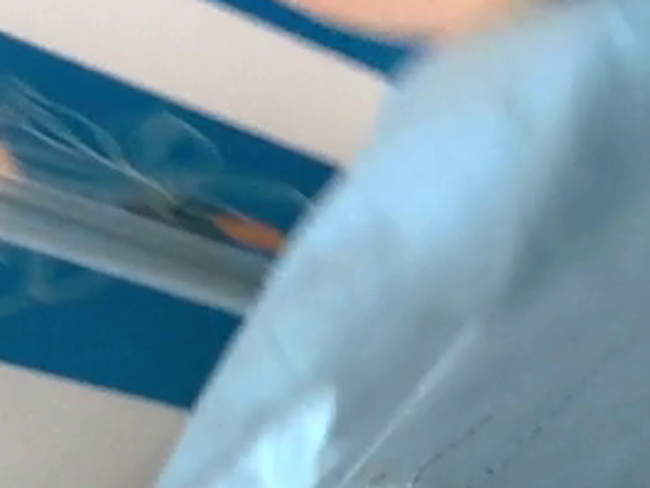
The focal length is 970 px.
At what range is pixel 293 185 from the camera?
0.702 metres

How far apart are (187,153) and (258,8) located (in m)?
0.209

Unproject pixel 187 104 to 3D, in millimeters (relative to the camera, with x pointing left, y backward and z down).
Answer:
(83, -619, -86)

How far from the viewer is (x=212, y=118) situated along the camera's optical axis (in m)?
0.629

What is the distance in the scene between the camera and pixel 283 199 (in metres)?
0.732

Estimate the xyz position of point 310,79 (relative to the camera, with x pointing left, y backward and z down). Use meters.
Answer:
(0.007, -0.553, -0.091)

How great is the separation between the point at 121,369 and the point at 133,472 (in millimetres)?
89

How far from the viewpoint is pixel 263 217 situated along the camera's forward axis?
777 millimetres

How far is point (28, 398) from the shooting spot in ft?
2.693

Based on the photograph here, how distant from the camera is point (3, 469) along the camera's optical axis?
2.625ft

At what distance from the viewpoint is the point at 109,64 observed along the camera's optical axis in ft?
1.950

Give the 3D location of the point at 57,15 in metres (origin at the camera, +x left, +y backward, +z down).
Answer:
(0.144, -0.556, -0.124)

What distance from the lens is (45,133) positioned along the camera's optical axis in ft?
2.353

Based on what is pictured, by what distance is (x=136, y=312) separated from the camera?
2.853 feet
